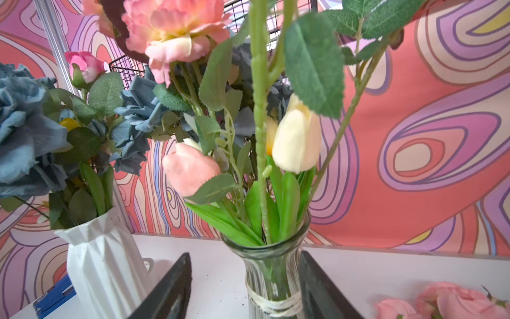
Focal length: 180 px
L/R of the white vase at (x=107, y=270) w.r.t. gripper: left
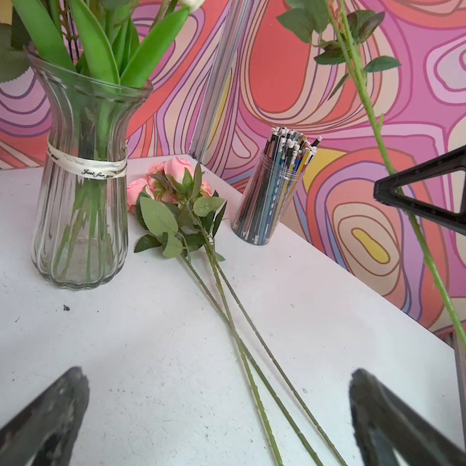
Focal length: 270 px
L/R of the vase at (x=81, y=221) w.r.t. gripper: left
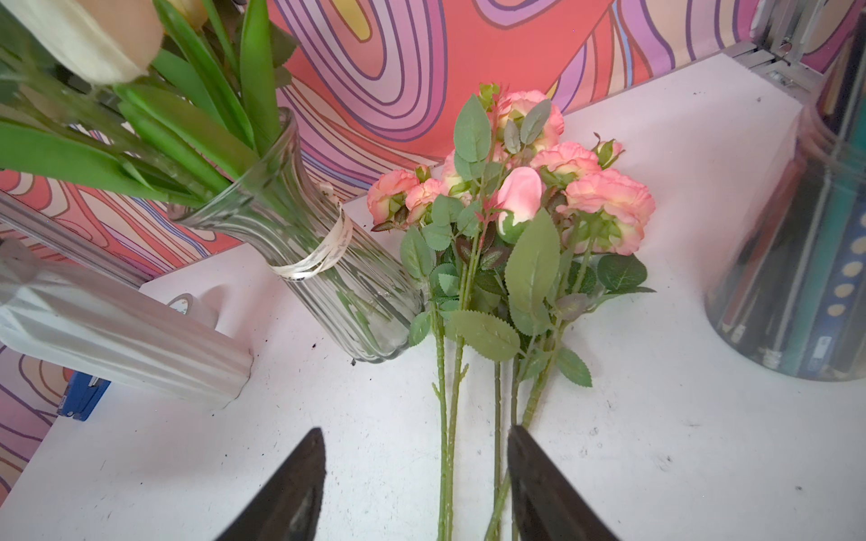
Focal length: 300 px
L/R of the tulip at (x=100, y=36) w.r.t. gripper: left
